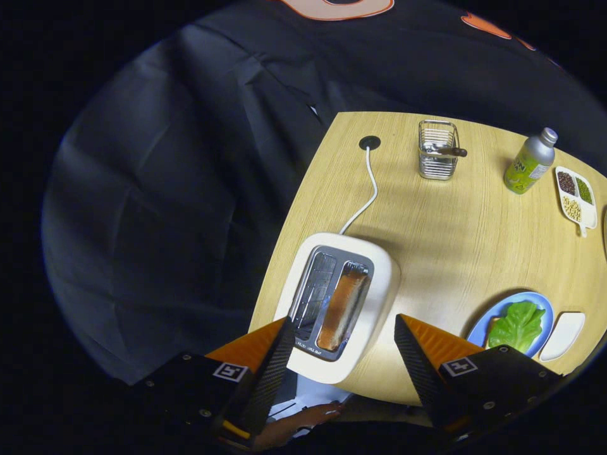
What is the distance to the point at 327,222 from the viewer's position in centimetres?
44.8

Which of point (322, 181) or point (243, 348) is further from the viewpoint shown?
point (322, 181)

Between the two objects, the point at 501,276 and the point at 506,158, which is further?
the point at 506,158

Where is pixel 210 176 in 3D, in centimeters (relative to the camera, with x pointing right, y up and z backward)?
(-30.9, 18.9, -61.5)

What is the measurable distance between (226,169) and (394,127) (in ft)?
1.814

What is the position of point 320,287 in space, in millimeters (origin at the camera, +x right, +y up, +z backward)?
(18, -82, -239)

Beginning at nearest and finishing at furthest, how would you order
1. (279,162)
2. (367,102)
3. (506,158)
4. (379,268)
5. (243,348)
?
1. (243,348)
2. (379,268)
3. (506,158)
4. (367,102)
5. (279,162)

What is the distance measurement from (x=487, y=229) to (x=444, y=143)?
22.7 cm

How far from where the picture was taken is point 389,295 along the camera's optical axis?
0.734 feet

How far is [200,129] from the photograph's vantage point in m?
0.532

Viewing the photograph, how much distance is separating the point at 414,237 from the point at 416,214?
0.173 ft

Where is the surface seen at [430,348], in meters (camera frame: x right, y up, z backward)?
(0.064, -0.076, -0.077)

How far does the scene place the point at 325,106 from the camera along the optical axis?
2.428 feet

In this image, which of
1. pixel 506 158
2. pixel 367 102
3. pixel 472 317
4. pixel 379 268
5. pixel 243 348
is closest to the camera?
pixel 243 348

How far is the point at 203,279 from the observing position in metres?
0.595

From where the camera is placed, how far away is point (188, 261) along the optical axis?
0.553 meters

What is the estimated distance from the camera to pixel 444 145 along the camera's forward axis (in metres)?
0.334

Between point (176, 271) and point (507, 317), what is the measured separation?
782mm

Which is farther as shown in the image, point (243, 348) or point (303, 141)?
point (303, 141)

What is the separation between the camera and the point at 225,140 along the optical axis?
25.01 inches

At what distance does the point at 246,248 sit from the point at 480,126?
88.1cm

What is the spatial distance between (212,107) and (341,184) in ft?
1.785

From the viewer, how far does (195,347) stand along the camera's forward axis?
0.517 m
